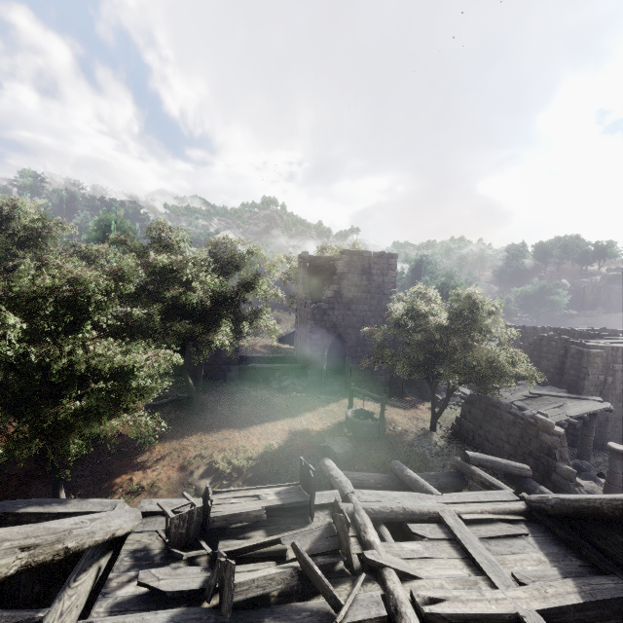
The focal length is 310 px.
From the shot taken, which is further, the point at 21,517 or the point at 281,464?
the point at 281,464

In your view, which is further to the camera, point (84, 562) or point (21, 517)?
point (21, 517)

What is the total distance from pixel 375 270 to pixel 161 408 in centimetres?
1540

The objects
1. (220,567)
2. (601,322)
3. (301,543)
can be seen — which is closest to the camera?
(220,567)

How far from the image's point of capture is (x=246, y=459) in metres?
11.8

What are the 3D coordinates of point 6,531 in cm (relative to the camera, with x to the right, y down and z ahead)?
(-281, 202, 287)

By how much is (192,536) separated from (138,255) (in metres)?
10.0

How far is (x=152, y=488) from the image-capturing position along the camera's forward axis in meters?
10.4

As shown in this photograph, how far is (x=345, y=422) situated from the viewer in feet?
52.1

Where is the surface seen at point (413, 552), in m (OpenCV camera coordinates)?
(1.97, 4.67, 6.04)

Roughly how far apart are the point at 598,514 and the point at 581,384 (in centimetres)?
1704

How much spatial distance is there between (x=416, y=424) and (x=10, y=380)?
52.3ft

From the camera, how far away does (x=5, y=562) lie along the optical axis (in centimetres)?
272

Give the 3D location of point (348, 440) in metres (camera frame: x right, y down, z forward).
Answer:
(1.75, 6.01, 14.52)

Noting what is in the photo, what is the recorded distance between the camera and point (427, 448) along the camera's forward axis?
46.8 feet

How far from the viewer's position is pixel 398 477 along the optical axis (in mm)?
9422

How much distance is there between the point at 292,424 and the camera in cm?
1480

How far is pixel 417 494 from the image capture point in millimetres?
7578

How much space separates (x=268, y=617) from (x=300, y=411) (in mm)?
12142

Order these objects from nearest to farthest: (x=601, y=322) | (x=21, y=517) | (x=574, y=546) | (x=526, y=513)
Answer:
(x=21, y=517) < (x=574, y=546) < (x=526, y=513) < (x=601, y=322)

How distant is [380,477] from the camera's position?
382 inches

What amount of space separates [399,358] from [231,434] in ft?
28.1

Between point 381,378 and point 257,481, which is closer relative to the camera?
point 257,481
